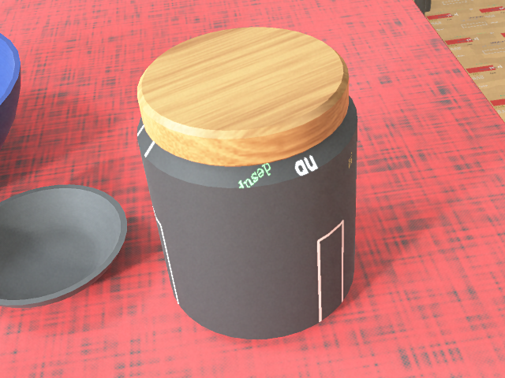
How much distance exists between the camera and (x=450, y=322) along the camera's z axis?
29.0cm

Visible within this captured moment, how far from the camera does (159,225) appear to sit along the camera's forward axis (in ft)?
0.902

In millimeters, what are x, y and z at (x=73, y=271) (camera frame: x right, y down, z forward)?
(-85, 39, 326)

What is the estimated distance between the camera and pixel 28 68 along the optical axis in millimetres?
498

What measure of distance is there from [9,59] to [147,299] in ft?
0.572

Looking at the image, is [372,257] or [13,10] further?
[13,10]

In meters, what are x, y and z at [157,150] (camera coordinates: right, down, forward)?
(-0.034, -0.014, 0.247)

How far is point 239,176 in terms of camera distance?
9.15 inches

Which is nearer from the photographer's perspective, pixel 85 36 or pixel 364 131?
pixel 364 131

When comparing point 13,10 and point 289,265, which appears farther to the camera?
point 13,10

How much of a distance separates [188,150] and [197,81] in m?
0.032

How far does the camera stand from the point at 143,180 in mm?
383

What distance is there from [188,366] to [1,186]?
175 millimetres

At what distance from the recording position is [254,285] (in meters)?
0.263

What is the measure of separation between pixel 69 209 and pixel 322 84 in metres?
0.170

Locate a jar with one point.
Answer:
(252,178)

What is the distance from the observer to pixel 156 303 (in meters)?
0.312

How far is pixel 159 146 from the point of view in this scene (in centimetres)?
24.2
